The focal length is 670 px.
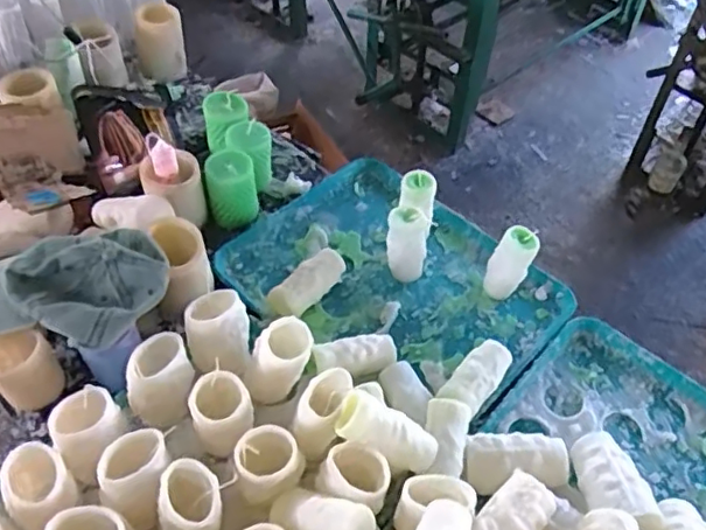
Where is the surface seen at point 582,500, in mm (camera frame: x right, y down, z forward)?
(260, 266, 739)

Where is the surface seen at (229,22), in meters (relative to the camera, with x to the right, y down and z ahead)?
(-0.478, -0.941, 2.640)

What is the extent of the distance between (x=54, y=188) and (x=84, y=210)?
2.16 inches

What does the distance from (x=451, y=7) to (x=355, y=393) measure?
5.985ft

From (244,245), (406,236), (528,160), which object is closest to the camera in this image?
(406,236)

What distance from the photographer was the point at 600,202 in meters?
2.061

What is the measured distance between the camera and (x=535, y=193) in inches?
82.00

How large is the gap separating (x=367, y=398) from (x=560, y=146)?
172.7 centimetres

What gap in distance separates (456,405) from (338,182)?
18.07 inches

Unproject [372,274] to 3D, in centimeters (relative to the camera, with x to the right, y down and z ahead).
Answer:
(3.0, 1.4, 97.7)

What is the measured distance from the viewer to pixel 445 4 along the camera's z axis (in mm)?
2214

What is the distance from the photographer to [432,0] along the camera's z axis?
6.906 ft

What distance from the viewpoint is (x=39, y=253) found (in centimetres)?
82.3

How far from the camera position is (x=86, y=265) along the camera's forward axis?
2.681 feet

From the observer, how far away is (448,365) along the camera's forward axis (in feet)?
2.863

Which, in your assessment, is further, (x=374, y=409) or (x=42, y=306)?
(x=42, y=306)

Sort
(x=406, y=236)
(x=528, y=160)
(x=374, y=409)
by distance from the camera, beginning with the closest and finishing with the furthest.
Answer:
1. (x=374, y=409)
2. (x=406, y=236)
3. (x=528, y=160)

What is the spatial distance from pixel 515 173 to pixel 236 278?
1398 mm

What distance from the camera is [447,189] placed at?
2.064m

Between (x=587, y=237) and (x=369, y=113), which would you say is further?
(x=369, y=113)

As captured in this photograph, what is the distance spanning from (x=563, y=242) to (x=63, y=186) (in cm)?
142.4

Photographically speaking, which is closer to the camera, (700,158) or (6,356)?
(6,356)

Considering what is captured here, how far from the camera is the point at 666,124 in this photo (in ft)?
7.131
